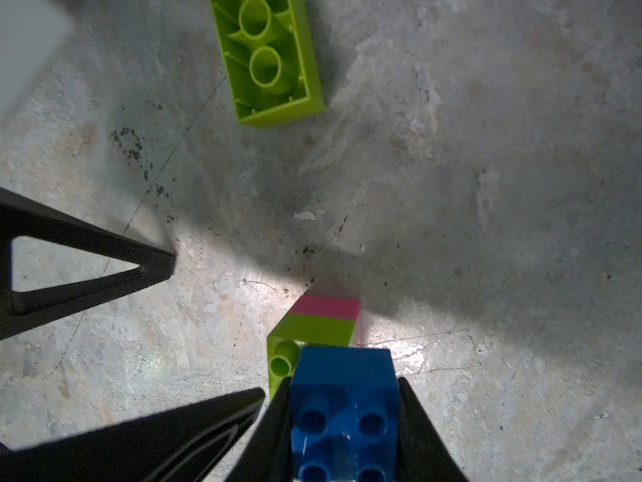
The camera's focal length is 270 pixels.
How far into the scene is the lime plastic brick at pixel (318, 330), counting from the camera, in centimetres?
Roughly 11.3 centimetres.
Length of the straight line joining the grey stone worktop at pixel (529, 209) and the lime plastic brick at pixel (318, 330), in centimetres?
About 9.7 centimetres apart.
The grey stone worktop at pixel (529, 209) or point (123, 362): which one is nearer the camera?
The grey stone worktop at pixel (529, 209) is the nearer one.
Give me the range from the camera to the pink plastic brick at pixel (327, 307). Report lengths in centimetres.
Estimated at 12.9 centimetres.
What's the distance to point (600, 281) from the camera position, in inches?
Roughly 4.0 inches.
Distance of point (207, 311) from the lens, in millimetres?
161 millimetres, roughly.
